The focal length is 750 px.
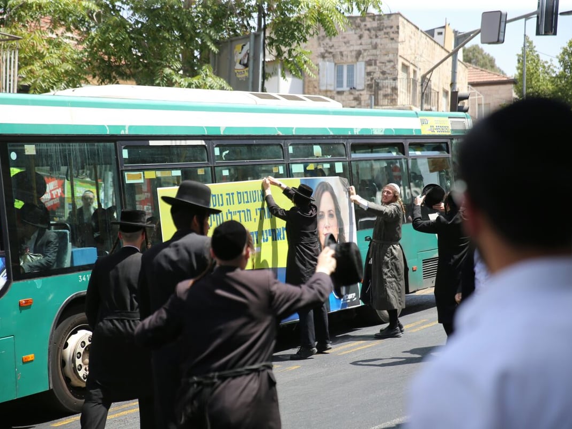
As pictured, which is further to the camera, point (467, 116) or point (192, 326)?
point (467, 116)

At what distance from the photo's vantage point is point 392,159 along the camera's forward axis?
11278mm

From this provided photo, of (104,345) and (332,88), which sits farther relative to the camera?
(332,88)

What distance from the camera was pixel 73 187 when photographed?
7.32 m

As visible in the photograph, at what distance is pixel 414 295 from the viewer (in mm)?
14298

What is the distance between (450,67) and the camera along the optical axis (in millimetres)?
40796

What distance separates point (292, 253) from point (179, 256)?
4.43 metres

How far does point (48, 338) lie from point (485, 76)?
54088mm

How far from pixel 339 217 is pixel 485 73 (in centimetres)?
5062

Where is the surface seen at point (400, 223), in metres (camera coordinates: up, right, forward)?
(-0.12, 1.47, 9.54)

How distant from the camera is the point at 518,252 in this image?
50.4 inches

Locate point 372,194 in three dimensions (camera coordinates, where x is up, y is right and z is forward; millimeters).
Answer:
(293, 1266, 10891)

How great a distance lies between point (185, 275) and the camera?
436 centimetres

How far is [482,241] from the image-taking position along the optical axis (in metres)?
1.34

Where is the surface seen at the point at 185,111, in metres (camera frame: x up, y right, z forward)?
(1.16, -1.14, 8.50)

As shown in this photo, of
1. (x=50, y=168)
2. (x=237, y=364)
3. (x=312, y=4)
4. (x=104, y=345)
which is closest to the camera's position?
(x=237, y=364)

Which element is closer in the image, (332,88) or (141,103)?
(141,103)

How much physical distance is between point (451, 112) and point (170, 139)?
629 centimetres

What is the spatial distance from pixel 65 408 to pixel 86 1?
10457 mm

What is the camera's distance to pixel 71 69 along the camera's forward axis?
49.9ft

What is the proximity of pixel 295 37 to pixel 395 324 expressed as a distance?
865cm

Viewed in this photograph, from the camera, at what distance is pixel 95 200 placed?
24.7 feet

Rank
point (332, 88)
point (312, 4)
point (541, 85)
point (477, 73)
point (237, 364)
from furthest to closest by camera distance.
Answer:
point (477, 73) > point (541, 85) > point (332, 88) > point (312, 4) > point (237, 364)
